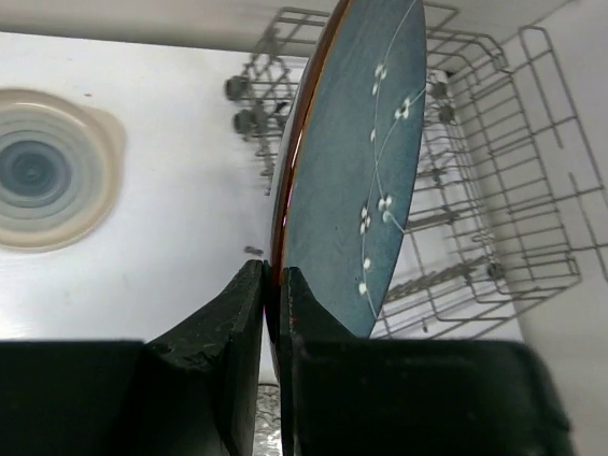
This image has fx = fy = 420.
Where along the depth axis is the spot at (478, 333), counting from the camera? 800 mm.
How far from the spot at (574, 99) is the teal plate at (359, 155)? 699 mm.
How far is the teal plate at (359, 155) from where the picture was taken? 225 mm.
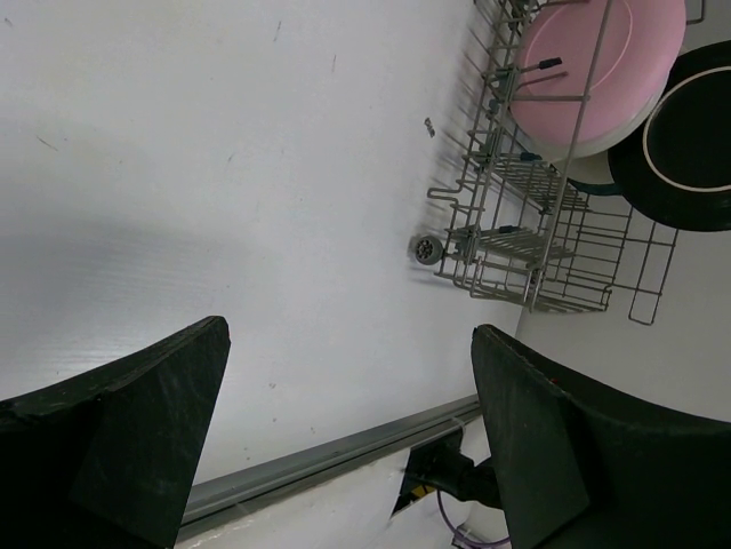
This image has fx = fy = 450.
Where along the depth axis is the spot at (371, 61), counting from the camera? 422 mm.
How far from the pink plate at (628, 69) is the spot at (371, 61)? 263 mm.
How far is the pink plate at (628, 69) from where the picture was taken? 451 mm.
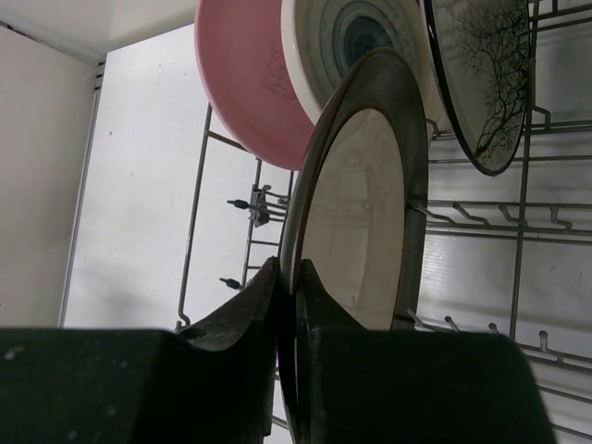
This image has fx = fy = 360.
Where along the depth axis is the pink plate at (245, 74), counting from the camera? 324 mm.
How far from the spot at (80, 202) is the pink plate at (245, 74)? 652 mm.
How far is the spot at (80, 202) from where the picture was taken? 794 mm.
